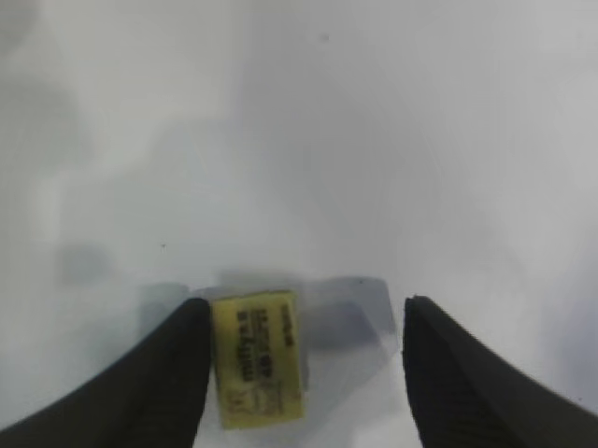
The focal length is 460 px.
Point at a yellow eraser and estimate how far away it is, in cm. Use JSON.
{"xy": [258, 371], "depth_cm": 11.7}
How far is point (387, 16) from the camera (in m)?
0.14
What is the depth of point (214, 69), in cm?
13.2
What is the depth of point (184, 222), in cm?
12.9
